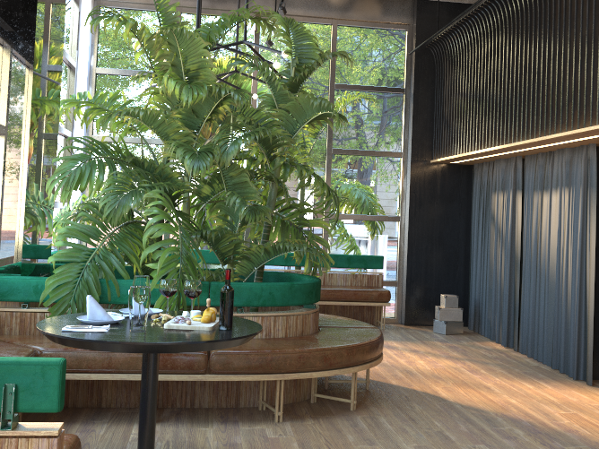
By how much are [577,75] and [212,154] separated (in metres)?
2.87

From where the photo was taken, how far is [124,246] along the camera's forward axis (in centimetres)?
560

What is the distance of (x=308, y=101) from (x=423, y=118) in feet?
13.6

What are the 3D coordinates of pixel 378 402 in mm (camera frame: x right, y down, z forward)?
(574, 1276, 5782)

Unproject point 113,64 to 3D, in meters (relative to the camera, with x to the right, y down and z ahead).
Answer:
(-2.25, -1.93, 9.61)

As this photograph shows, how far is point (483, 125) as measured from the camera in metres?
8.03

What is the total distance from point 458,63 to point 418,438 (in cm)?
521

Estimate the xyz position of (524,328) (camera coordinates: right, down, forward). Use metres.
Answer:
(2.27, 1.05, 8.03)

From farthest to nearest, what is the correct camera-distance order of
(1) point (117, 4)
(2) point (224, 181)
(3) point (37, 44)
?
(1) point (117, 4) → (2) point (224, 181) → (3) point (37, 44)

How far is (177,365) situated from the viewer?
16.2 ft

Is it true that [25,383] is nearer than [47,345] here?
Yes

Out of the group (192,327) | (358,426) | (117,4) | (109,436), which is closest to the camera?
(192,327)

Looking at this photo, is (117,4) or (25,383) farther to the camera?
(117,4)

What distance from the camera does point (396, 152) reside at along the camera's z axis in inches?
393

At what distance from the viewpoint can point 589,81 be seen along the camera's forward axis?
5829 mm

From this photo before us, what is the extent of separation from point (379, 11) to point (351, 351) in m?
5.77

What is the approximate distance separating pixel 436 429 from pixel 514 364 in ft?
8.68

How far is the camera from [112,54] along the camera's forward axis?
9.60 metres

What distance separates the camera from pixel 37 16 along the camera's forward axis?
541 cm

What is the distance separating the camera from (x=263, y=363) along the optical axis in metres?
5.04

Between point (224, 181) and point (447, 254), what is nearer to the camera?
point (224, 181)

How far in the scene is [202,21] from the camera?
972cm

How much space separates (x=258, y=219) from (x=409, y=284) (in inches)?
185
